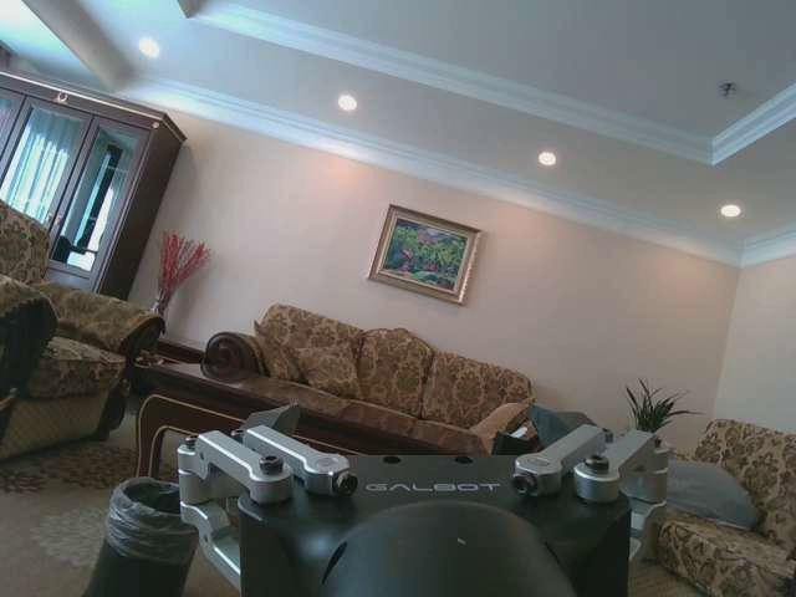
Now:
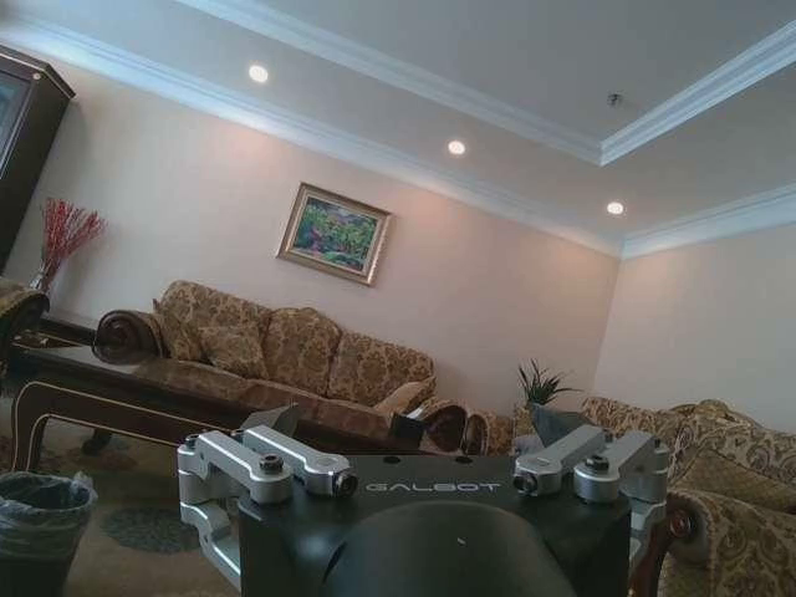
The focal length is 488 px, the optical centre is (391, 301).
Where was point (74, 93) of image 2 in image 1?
[185, 138]
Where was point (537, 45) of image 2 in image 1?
[635, 41]
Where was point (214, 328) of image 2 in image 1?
[310, 349]
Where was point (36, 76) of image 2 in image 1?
[155, 125]
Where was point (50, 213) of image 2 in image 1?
[165, 246]
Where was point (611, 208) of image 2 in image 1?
[725, 211]
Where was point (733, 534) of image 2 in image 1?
out of view
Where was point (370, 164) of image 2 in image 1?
[457, 183]
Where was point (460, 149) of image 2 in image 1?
[551, 160]
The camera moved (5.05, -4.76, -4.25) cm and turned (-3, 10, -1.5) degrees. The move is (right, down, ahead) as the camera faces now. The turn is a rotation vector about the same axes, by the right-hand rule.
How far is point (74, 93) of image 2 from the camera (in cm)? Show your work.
In image 1: (185, 138)
Lens distortion: small
With the camera's turn undone = (185, 138) rotated by (3, -10, 1.5) degrees = (75, 84)
Parallax in y = 84 - 93 = -9 px, too small to triangulate
Estimated depth: about 357.3 cm
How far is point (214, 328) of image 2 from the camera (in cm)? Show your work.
In image 1: (310, 349)
Lens distortion: small
With the camera's turn undone = (310, 349) rotated by (3, -10, 1.5) degrees = (218, 321)
Parallax in y = 321 - 328 = -7 px, too small to triangulate
Estimated depth: about 328.1 cm
